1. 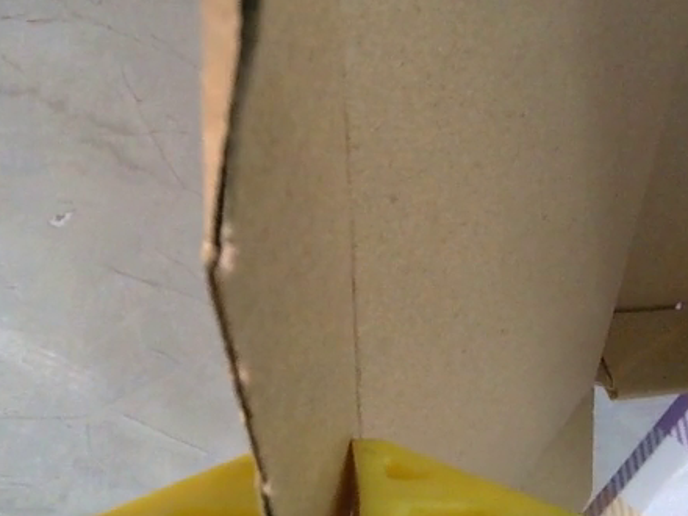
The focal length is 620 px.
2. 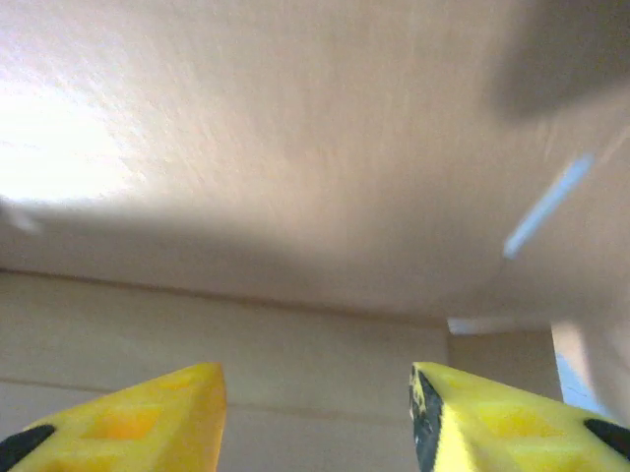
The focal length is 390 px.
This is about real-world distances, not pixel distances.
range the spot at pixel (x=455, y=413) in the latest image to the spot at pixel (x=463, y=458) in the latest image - 0.7 cm
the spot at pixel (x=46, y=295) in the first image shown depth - 26.9 cm
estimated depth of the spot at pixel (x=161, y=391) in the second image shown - 7.5 cm
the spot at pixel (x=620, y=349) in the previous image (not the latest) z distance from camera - 26.7 cm
